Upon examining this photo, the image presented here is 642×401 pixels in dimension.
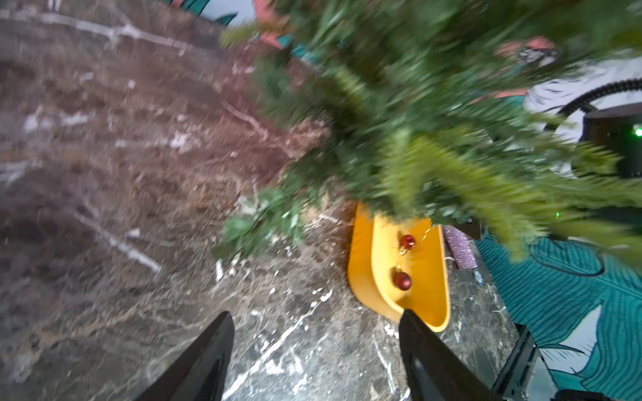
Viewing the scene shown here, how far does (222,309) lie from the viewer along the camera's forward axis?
23.1 centimetres

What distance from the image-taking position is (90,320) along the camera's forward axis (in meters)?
0.178

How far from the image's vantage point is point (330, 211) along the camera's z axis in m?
0.373

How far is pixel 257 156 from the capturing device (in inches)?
13.21

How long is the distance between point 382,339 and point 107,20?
1.796 feet

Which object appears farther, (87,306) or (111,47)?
(111,47)

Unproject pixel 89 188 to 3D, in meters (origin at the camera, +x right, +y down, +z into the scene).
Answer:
(-0.211, -0.005, 0.209)

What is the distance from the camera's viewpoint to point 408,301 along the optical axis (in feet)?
1.239

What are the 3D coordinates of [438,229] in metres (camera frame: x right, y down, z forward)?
(0.229, 0.061, 0.418)

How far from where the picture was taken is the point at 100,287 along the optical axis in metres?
0.188

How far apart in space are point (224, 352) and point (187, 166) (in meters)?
0.236

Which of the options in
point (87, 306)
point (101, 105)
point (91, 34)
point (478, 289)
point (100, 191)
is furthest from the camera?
point (478, 289)

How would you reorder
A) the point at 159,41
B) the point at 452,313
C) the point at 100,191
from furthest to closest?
the point at 452,313, the point at 159,41, the point at 100,191

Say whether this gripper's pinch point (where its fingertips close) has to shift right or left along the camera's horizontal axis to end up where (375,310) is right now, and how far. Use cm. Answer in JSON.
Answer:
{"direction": "right", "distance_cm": 8.8}

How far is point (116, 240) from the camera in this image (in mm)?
206

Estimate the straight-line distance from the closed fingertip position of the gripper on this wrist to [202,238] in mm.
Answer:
196

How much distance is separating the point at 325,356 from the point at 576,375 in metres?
0.712

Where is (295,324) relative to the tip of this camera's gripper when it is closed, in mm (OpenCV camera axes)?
(-23, 94, 171)

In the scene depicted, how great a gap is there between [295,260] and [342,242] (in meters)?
0.094

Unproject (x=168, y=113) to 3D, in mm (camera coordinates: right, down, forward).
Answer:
(-185, -96, 283)

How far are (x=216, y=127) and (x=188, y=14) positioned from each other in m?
0.214

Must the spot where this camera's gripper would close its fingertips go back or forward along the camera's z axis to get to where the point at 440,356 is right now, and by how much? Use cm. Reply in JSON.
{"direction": "back", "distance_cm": 2.7}

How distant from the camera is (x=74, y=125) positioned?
0.222m

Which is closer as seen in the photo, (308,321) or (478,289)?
(308,321)

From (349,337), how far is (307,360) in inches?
2.67

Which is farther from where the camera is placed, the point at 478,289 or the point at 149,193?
the point at 478,289

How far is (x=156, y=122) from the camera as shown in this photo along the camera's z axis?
10.62 inches
